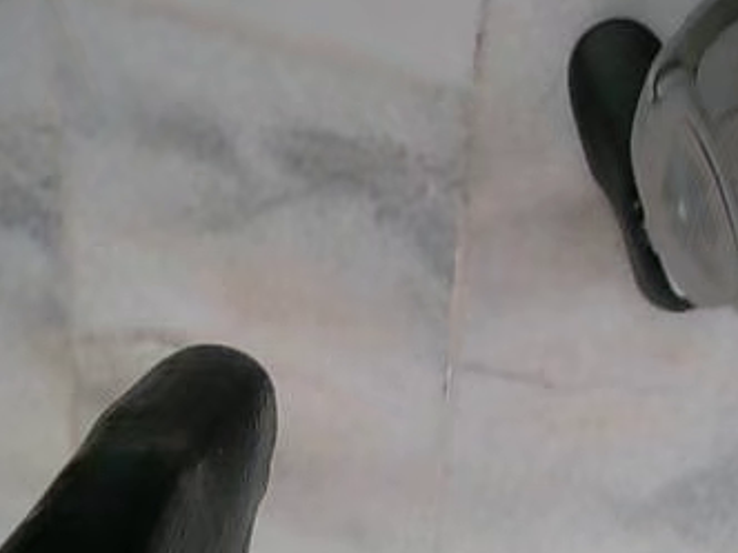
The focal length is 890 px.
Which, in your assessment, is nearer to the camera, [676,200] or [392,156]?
[676,200]

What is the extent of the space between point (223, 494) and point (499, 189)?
0.512 metres

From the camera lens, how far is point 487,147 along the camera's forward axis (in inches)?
22.78

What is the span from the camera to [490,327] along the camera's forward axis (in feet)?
1.958

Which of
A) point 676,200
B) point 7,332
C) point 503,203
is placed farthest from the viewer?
point 7,332

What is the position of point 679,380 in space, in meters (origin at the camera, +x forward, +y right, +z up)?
(0.584, 0.210, -0.070)

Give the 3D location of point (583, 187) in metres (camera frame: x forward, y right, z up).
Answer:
(0.573, 0.139, 0.056)

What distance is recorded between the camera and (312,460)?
63.0cm

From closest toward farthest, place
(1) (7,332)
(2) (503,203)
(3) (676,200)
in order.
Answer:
(3) (676,200) → (2) (503,203) → (1) (7,332)

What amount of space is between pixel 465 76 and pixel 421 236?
10.5cm

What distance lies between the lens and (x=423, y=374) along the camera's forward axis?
23.94 inches

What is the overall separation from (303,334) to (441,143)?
0.157m

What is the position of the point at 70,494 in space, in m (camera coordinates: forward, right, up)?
(0.073, -0.023, -0.017)

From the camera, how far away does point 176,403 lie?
87mm

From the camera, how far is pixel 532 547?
2.017 feet

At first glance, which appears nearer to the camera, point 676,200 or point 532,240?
point 676,200

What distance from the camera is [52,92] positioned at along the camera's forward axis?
0.619 metres

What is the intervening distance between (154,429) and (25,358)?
0.613m

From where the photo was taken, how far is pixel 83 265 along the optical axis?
635 mm

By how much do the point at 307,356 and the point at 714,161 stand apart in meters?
0.403

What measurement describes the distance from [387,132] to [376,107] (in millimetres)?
17

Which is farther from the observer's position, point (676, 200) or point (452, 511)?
point (452, 511)

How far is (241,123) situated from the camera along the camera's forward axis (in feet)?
1.971
